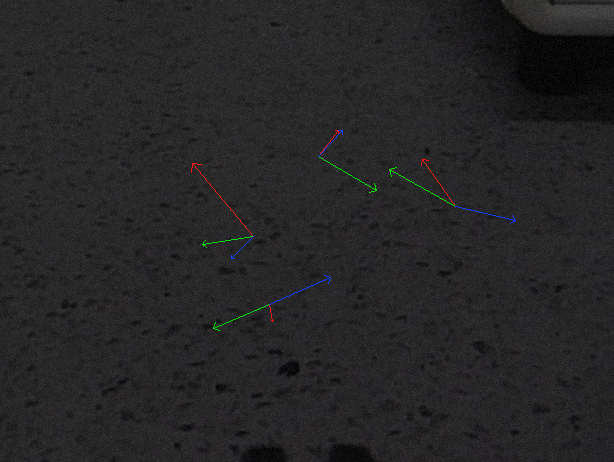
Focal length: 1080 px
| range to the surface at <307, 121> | 0.272 m |
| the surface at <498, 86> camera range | 0.286 m |
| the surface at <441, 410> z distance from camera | 0.190 m |
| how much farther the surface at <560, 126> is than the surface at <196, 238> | 0.037 m |
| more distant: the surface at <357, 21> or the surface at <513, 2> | the surface at <357, 21> |
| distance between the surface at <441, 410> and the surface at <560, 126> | 0.105 m |
